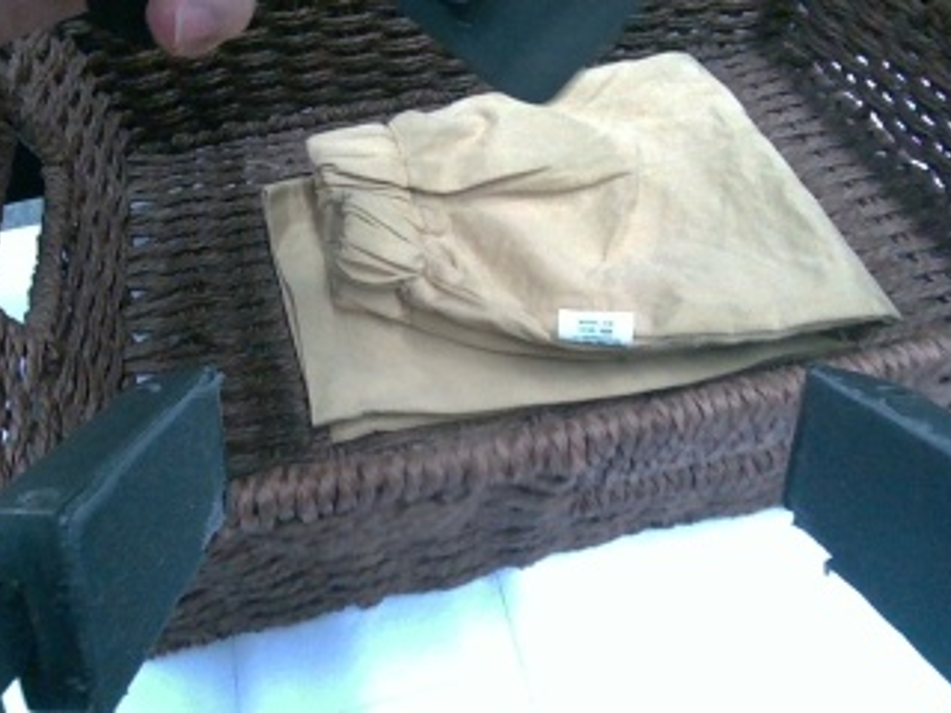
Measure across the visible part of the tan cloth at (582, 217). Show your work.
Real span ≈ 19.5 cm
Endpoints: (332, 256), (799, 184)
Apparent span = √((799 - 332)² + (256 - 184)²) = 473 px
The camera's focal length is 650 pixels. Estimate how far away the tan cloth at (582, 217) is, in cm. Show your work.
Depth = focal length · real span / apparent span = 650 · 19.5 / 473 = 26.8 cm
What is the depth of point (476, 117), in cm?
29.5
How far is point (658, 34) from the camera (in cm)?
34.9
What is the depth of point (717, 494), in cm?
20.1
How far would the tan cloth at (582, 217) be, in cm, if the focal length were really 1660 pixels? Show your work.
Depth = focal length · real span / apparent span = 1660 · 19.5 / 473 = 68.4 cm
